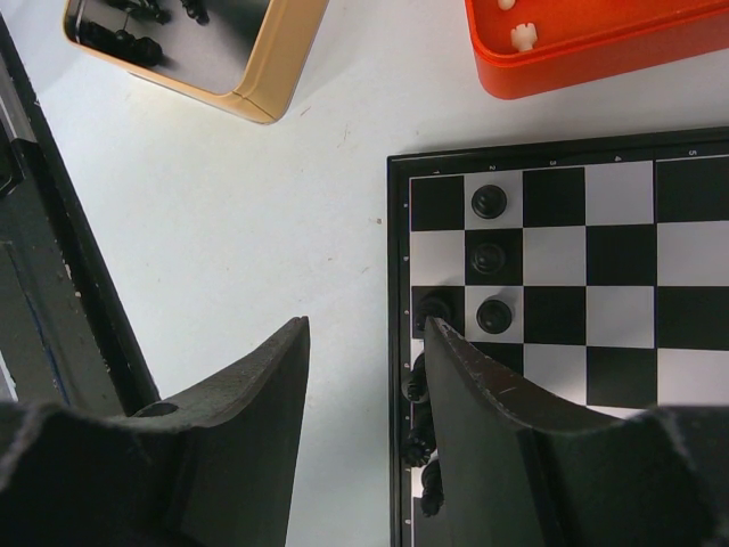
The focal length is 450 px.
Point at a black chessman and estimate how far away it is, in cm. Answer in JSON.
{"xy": [431, 501], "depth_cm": 26.0}
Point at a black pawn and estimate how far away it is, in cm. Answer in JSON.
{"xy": [494, 313], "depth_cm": 27.1}
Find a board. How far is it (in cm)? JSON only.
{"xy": [594, 239], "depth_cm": 25.9}
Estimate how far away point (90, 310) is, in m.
0.415
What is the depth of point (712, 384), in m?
0.241
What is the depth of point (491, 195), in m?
0.271
